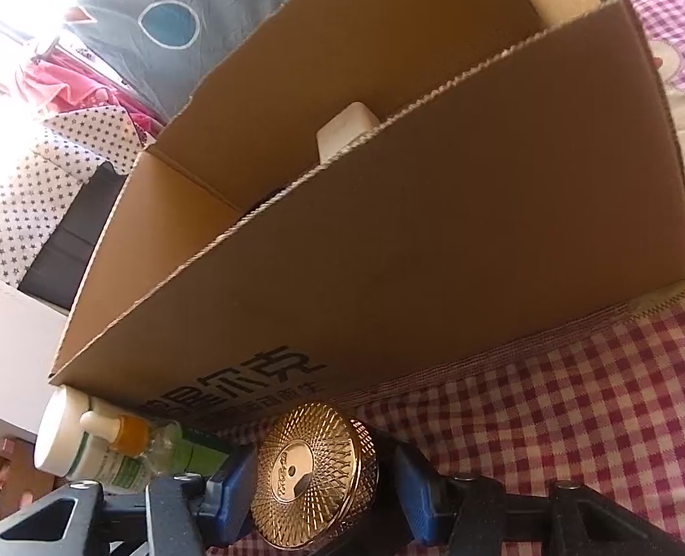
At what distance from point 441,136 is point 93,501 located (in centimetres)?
10.1

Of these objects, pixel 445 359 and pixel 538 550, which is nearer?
pixel 538 550

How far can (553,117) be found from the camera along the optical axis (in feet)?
0.294

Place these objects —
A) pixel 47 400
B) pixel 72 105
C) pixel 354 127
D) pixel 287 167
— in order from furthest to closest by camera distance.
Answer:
1. pixel 72 105
2. pixel 47 400
3. pixel 287 167
4. pixel 354 127

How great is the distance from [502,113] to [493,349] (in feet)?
0.346

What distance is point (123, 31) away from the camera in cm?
136.1

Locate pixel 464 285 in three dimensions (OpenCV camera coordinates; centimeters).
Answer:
(3.7, 0.2, 14.1)

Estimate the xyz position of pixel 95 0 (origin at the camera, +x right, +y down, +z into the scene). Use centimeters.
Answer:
(-81.9, -99.4, 125.5)

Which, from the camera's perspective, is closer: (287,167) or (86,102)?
(287,167)

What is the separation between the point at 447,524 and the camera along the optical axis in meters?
0.085

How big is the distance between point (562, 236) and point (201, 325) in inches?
4.90

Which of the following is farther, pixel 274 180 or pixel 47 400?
pixel 47 400

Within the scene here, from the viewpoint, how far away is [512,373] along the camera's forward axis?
163mm

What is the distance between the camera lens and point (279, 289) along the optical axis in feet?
0.478

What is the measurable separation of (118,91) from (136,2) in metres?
0.408

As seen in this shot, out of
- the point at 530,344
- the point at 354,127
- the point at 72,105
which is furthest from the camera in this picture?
the point at 72,105

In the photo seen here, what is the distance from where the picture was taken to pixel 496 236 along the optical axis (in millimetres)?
122

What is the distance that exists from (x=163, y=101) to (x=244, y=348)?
5.486ft

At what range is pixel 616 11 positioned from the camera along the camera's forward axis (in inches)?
2.69

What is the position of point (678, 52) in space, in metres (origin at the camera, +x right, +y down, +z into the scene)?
(0.168, -0.121, 0.173)

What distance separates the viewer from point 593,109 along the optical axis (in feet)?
0.284

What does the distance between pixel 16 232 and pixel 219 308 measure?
104.5 cm

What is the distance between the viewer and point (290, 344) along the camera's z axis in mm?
175
